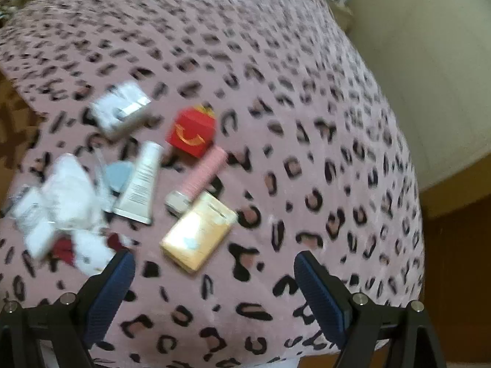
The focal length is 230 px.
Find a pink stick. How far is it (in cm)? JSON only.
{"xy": [205, 173], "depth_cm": 28.1}
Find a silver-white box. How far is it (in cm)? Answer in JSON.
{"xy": [118, 110], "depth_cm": 26.9}
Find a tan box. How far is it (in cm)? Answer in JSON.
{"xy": [197, 230], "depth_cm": 25.2}
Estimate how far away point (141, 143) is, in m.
0.30
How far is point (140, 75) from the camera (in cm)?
33.0
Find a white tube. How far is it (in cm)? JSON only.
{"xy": [141, 188], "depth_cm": 26.8}
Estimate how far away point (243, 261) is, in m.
0.27
